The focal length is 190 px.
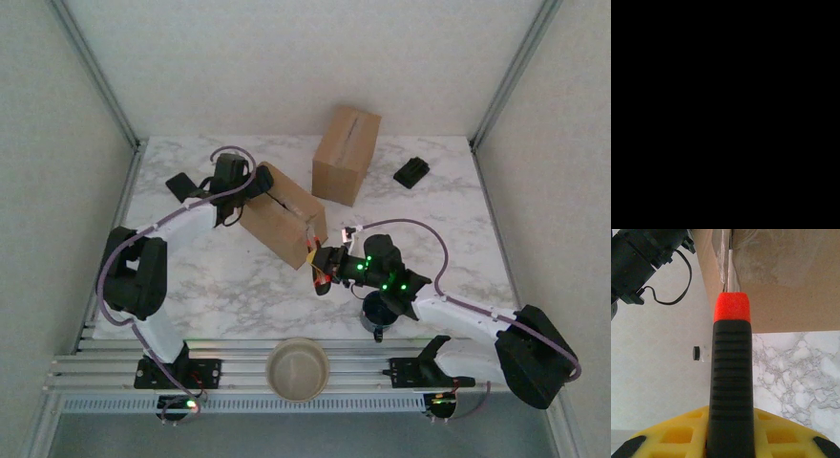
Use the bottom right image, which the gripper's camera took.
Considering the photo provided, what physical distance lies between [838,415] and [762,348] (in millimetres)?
196

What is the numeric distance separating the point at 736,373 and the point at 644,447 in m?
0.039

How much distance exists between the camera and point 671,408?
686 mm

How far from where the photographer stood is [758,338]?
1.331ft

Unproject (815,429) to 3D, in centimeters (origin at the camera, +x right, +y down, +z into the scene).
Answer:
(12.2, 11.7, 24.7)

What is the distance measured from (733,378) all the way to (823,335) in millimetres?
212

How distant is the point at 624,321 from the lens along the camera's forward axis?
62.0 centimetres

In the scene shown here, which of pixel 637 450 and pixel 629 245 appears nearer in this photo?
pixel 637 450

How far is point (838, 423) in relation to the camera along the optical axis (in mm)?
216

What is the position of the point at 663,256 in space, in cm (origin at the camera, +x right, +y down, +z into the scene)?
(-7.6, -10.7, 23.1)

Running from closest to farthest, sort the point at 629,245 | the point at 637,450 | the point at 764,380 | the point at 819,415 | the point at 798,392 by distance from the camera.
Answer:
the point at 637,450
the point at 629,245
the point at 819,415
the point at 798,392
the point at 764,380

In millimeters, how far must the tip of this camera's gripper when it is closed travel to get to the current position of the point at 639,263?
211

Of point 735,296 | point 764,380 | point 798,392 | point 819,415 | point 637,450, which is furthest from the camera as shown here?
point 764,380

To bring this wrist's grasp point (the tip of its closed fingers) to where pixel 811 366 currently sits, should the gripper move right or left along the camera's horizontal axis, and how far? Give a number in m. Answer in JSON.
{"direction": "right", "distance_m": 0.117}

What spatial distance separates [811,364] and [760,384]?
5.96 inches

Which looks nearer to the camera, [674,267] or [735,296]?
[735,296]

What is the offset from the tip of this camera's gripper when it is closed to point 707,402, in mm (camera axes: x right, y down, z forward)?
(-72, 191, 638)

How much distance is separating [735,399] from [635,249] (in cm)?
22.4

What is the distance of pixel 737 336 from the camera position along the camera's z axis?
0.242 ft

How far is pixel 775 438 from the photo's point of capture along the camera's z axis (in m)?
0.070

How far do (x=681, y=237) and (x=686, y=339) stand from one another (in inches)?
18.92

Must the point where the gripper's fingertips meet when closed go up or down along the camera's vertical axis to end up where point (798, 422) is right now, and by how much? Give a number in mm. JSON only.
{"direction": "down", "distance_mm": 83}

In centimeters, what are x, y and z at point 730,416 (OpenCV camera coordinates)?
(0.2, 2.4, 6.2)

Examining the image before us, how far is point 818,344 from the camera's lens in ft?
0.809

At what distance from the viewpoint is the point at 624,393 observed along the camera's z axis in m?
0.632

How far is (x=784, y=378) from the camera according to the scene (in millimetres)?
314
